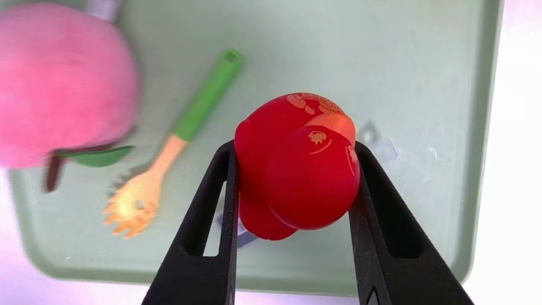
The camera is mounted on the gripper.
How far into the scene is the small red duck @ (297, 166), counting from the camera in metres?
0.089 m.
is the small red duck @ (297, 166) over 0.02 m wide
True or false?
True.
